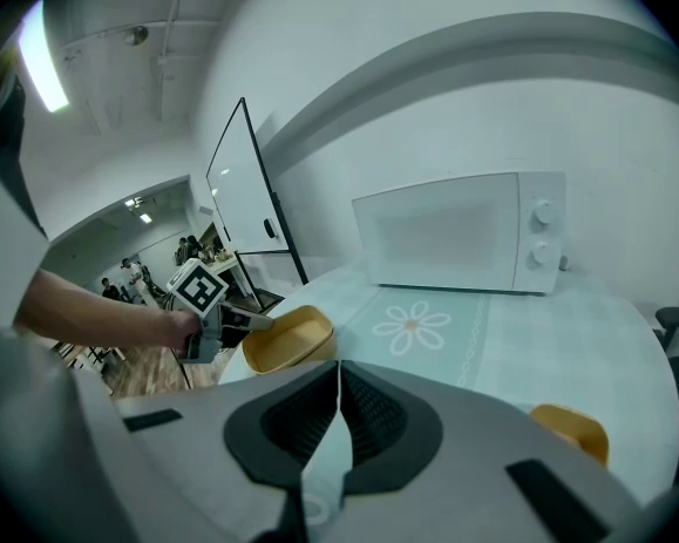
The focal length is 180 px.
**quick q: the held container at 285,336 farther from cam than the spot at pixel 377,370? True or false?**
True.

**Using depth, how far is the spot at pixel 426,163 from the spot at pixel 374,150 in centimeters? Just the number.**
24.2

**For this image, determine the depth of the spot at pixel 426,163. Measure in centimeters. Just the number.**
59.3

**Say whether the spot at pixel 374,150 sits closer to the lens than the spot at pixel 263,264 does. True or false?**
True.

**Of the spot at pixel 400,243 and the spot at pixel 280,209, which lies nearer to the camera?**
spot at pixel 400,243

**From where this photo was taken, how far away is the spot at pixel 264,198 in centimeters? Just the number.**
90.5

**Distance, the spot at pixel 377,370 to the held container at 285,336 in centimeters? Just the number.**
31.9

